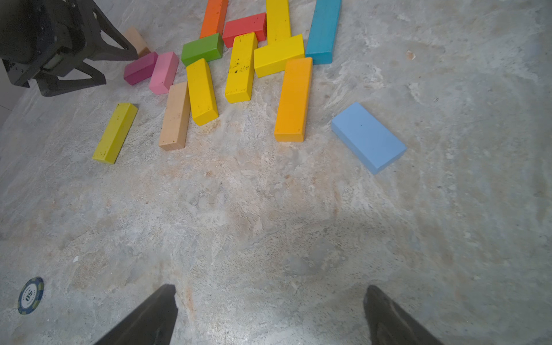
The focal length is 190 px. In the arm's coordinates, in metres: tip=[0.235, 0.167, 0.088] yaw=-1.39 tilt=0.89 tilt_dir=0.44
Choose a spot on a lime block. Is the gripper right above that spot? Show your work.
Lime block: at (115, 133)
Going straight down, the gripper lands at: (297, 281)
Error right in the picture ~ -0.252 m
Error up in the picture ~ 0.177 m
Picture right, in the arm's axes = (cos(yaw), sin(yaw)) = (cos(-1.39), sin(-1.39)) = (0.180, -0.984)
Picture up, in the arm's axes = (-sin(yaw), cos(yaw)) = (0.984, 0.180)
Move = error right * picture right + error up * picture up = -0.252 * (0.180, -0.984) + 0.177 * (0.984, 0.180) = (0.129, 0.280) m
New position = tip + move = (0.235, 0.167) + (0.129, 0.280) = (0.364, 0.447) m
Distance to move = sqrt(0.129**2 + 0.280**2) = 0.308 m
Lined up (within 0.02 m)? 0.308 >= 0.02, so no
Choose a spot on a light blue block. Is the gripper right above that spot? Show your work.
Light blue block: at (368, 137)
Going straight down, the gripper lands at: (297, 281)
Error right in the picture ~ 0.072 m
Error up in the picture ~ 0.109 m
Picture right, in the arm's axes = (cos(yaw), sin(yaw)) = (cos(-1.39), sin(-1.39)) = (0.180, -0.984)
Picture up, in the arm's axes = (-sin(yaw), cos(yaw)) = (0.984, 0.180)
Move = error right * picture right + error up * picture up = 0.072 * (0.180, -0.984) + 0.109 * (0.984, 0.180) = (0.120, -0.051) m
New position = tip + move = (0.235, 0.167) + (0.120, -0.051) = (0.355, 0.116) m
Distance to move = sqrt(0.120**2 + (-0.051)**2) = 0.130 m
Lined up (within 0.02 m)? 0.130 >= 0.02, so no
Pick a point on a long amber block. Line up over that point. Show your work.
Long amber block: at (294, 99)
Going straight down, the gripper lands at: (297, 281)
Error right in the picture ~ 0.010 m
Error up in the picture ~ 0.164 m
Picture right, in the arm's axes = (cos(yaw), sin(yaw)) = (cos(-1.39), sin(-1.39)) = (0.180, -0.984)
Picture up, in the arm's axes = (-sin(yaw), cos(yaw)) = (0.984, 0.180)
Move = error right * picture right + error up * picture up = 0.010 * (0.180, -0.984) + 0.164 * (0.984, 0.180) = (0.163, 0.020) m
New position = tip + move = (0.235, 0.167) + (0.163, 0.020) = (0.398, 0.187) m
Distance to move = sqrt(0.163**2 + 0.020**2) = 0.164 m
Lined up to begin with (within 0.02 m)? 0.164 >= 0.02, so no
